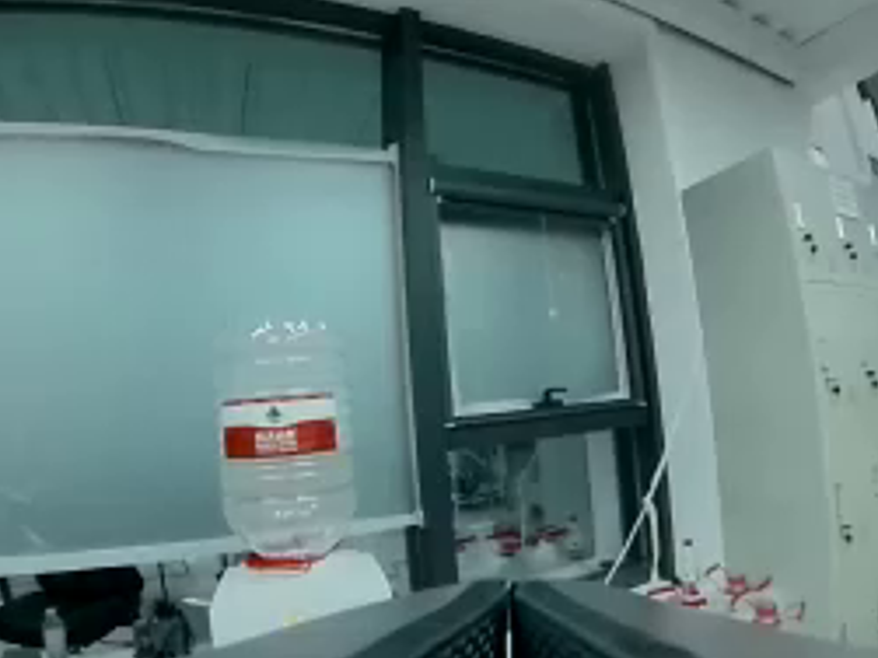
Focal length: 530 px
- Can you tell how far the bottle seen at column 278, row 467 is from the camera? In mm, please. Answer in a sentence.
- From the lens, the bottle seen at column 278, row 467 is about 785 mm away.
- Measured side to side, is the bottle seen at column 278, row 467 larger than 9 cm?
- yes
